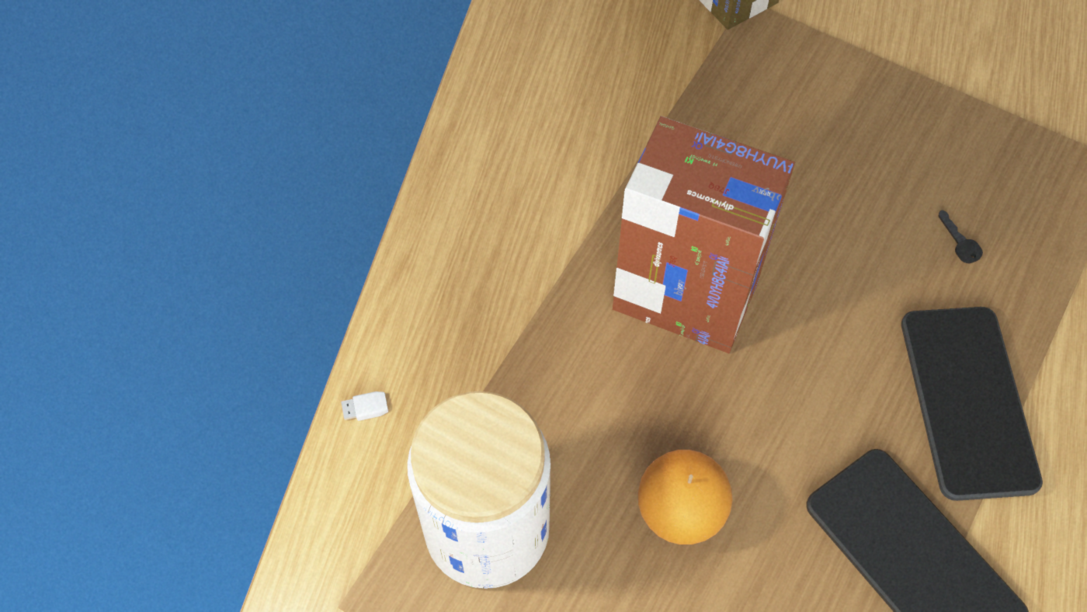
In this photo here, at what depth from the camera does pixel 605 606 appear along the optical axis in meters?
0.83

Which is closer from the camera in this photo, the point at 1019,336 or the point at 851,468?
the point at 851,468

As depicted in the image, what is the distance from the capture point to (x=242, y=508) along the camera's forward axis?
1.66 m

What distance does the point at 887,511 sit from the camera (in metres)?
0.86

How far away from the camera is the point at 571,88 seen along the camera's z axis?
1046mm

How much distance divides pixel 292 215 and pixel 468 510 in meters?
1.25

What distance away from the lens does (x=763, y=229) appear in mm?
781

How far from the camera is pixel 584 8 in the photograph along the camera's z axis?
1.09m

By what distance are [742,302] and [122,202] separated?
4.309 feet

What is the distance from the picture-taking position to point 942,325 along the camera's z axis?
3.041 ft

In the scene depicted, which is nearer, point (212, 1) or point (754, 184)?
point (754, 184)

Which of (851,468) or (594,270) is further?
(594,270)

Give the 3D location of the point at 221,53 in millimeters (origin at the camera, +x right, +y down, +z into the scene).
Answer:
(-533, -418, 2033)

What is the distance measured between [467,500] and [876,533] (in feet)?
1.01

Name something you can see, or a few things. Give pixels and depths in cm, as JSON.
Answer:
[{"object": "phone", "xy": [970, 405], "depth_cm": 89.6}, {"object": "key", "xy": [963, 244], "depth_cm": 96.6}]

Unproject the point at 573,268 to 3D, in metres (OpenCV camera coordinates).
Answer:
(0.023, -0.029, 0.960)

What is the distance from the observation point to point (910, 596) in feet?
2.72

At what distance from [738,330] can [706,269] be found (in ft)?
0.36
